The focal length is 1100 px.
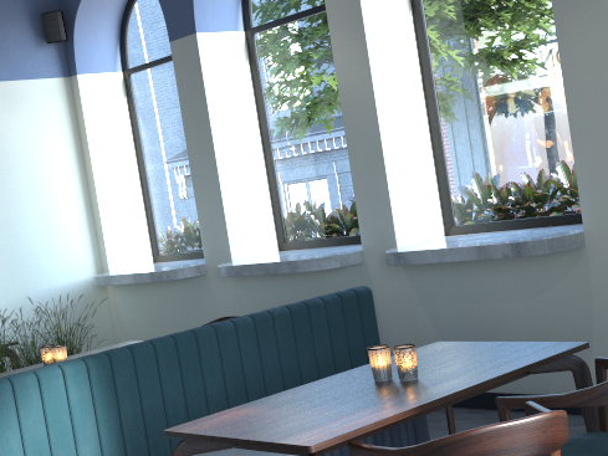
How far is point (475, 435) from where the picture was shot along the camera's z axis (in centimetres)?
290

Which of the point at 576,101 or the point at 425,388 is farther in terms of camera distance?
the point at 576,101

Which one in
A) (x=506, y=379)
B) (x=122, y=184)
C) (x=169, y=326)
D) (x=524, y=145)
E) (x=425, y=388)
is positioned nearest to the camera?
(x=425, y=388)

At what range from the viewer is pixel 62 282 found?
9012mm

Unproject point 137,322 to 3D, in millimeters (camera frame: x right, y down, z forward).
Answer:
(-1377, 782, 9026)

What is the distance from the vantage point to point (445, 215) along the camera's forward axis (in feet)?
23.7

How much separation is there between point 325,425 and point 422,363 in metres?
0.90

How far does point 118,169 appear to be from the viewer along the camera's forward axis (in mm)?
9369

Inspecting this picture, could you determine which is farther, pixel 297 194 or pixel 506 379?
pixel 297 194

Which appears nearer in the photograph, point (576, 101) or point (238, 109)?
point (576, 101)

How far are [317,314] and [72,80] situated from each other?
4.89 meters

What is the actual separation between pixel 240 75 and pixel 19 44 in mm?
2000

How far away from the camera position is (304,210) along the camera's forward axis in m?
8.17

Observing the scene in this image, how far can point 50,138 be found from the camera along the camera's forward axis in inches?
356

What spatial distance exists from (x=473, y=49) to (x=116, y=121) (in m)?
3.61

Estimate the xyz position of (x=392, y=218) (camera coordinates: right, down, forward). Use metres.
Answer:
(0.54, -0.06, 6.92)

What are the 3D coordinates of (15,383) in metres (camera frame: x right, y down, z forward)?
(-1.06, 0.57, 3.97)

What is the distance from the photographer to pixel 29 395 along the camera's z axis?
4.00 meters

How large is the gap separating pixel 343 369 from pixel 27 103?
189 inches

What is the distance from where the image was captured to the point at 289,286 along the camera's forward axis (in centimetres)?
767

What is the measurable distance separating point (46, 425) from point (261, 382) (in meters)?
1.08

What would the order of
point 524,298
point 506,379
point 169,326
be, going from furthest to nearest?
point 169,326 > point 524,298 > point 506,379

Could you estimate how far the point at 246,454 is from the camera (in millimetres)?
4397
